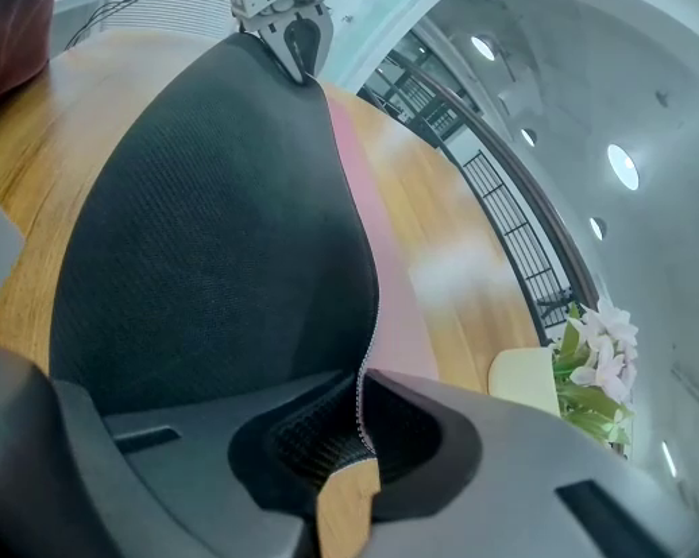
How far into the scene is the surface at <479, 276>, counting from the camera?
0.302 metres

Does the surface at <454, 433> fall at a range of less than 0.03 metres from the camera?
Nope

